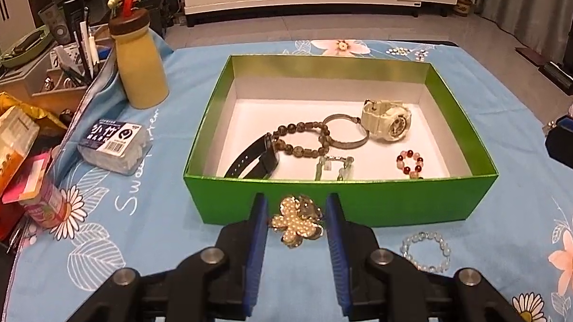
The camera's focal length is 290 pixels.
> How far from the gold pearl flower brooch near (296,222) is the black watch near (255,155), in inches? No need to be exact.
about 8 inches
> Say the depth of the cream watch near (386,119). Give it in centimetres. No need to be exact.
about 33 centimetres
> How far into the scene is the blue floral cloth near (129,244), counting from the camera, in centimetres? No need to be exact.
about 24 centimetres
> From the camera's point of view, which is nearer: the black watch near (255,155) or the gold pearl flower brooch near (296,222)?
the gold pearl flower brooch
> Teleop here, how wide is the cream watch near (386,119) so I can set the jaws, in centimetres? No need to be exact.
about 6 centimetres
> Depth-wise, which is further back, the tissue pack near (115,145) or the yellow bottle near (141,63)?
the yellow bottle
